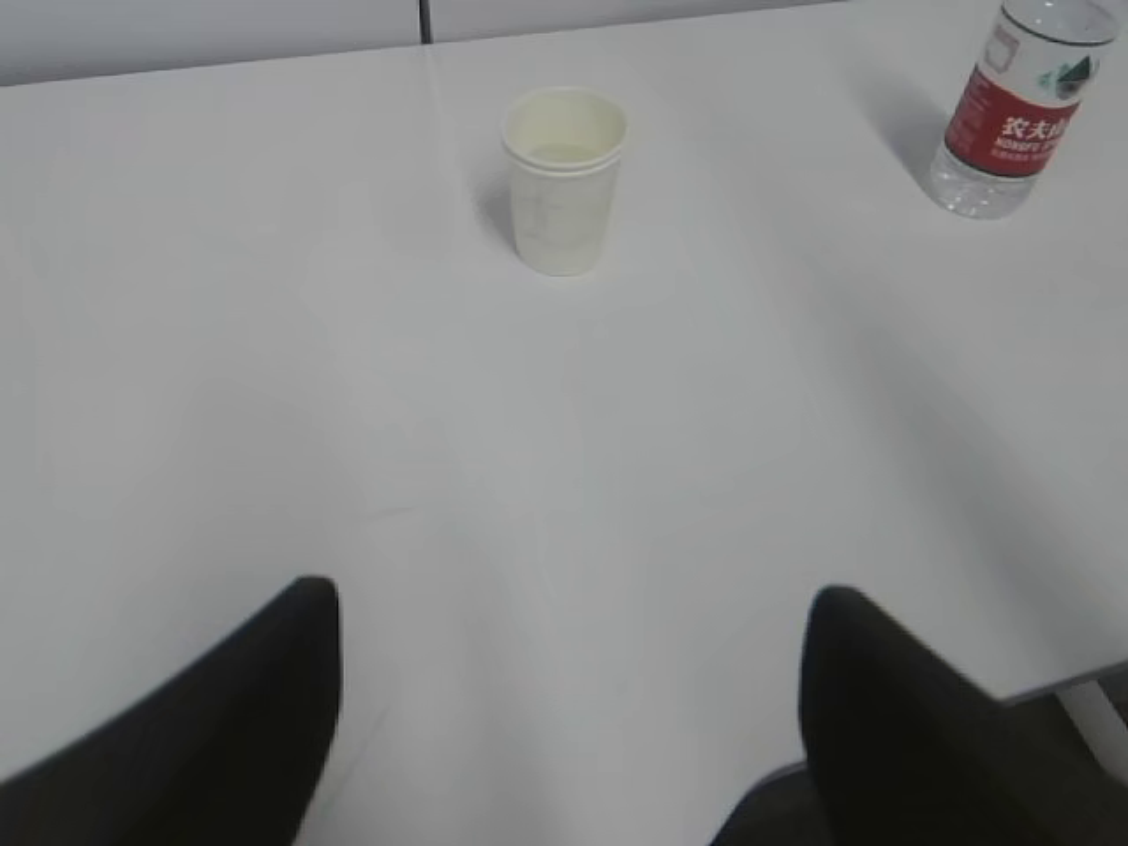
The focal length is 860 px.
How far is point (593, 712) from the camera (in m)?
0.34
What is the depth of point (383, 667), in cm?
35.1
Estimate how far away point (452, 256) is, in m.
0.51
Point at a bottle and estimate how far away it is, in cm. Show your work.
Location: (1047, 44)
Endpoints: (972, 77), (1069, 122)
Apparent size = sqrt((1069 - 972)**2 + (122 - 77)**2) = 107 px
Physical size ~ 6.0 cm
Distance = focal length * physical size / apparent size = 860 * 6.0 / 107 = 48.2 cm
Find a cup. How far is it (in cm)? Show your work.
Location: (561, 133)
Endpoints: (537, 270), (572, 87)
Apparent size = sqrt((572 - 537)**2 + (270 - 87)**2) = 186 px
Physical size ~ 10.3 cm
Distance = focal length * physical size / apparent size = 860 * 10.3 / 186 = 47.6 cm
